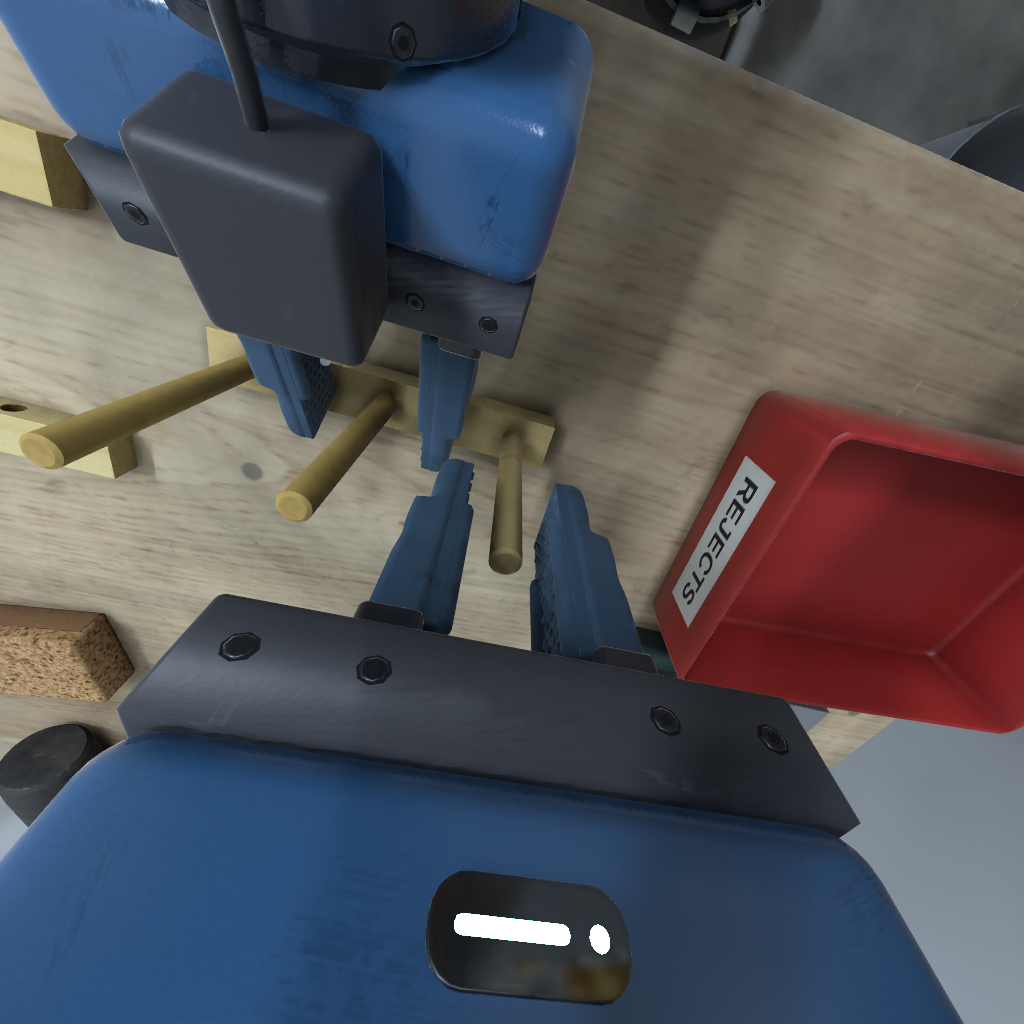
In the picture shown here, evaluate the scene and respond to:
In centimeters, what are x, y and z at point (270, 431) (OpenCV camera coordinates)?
(-12.7, -4.2, 22.1)

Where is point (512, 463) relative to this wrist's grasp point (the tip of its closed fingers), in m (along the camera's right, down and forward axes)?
(0.002, -0.017, 0.015)

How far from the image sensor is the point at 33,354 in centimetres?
20.2

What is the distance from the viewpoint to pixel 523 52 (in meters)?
0.074

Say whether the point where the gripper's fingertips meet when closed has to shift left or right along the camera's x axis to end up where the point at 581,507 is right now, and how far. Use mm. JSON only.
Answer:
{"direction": "right", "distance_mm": 25}

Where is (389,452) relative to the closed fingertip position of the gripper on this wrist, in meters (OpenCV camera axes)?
(-0.064, -0.030, 0.072)

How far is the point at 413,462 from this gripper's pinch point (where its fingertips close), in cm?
9.4

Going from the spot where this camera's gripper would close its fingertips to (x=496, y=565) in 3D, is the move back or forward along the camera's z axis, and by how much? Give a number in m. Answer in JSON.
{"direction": "back", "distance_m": 0.032}

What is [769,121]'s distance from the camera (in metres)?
0.154

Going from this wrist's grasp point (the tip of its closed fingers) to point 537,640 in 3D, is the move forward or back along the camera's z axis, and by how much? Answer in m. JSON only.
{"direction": "back", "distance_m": 0.039}

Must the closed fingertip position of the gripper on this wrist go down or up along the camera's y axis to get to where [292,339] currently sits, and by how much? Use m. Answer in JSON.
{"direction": "up", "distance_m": 0.033}

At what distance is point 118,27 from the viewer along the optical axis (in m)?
0.064

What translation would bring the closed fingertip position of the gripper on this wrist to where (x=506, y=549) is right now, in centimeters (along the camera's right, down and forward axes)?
(0.1, 1.3, -3.4)

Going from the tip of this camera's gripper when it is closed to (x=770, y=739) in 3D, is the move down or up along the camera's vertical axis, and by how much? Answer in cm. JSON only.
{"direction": "down", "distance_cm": 3.7}

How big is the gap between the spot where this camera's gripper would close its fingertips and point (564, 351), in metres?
0.089

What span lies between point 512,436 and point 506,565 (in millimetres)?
87

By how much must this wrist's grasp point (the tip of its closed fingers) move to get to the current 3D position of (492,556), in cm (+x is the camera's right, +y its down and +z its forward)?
(-0.3, 1.5, -3.3)

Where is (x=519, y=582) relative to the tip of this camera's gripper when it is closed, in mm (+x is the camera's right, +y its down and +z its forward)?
(7, 48, 118)
